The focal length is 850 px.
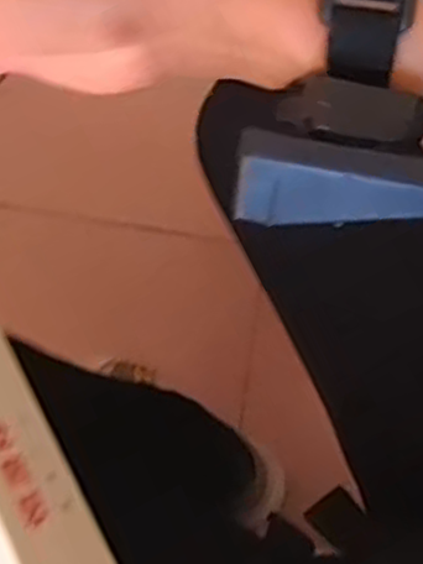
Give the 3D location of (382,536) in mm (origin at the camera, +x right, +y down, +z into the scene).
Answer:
(93, 135, 485)

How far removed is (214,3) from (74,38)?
4.4 cm

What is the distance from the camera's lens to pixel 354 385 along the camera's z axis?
1.671 feet

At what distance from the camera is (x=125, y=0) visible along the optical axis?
0.804 feet

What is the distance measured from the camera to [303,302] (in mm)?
521

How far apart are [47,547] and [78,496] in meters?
0.032

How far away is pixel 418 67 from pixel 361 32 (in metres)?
0.020

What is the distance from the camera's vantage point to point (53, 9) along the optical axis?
245 mm

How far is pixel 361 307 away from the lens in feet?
1.663

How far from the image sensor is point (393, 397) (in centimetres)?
50.2

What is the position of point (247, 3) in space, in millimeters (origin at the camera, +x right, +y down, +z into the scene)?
(11, -82, 242)

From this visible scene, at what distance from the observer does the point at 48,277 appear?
88.0 centimetres

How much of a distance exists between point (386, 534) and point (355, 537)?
0.055 ft

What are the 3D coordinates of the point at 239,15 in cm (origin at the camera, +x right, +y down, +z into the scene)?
(0.8, -8.0, 24.6)

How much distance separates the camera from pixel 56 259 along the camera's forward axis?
34.85 inches

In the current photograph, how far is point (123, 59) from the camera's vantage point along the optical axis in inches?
10.33
